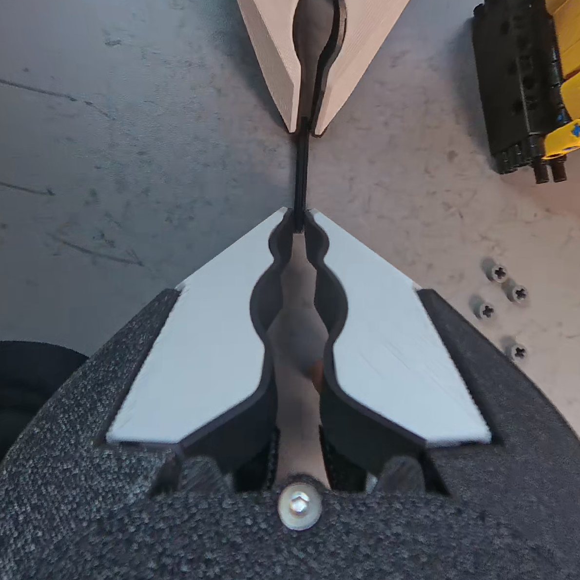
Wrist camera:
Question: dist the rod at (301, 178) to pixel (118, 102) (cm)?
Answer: It's about 7.6 centimeters.

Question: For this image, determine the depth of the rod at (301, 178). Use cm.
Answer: Roughly 15.0 centimeters from the viewpoint.

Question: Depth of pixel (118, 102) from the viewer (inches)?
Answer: Somewhere near 5.8 inches.

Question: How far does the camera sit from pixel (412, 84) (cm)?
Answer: The camera is 15.9 centimeters from pixel (412, 84).

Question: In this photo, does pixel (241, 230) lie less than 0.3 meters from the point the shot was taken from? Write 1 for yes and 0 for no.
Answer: 1

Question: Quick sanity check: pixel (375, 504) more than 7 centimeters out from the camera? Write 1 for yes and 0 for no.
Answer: 0

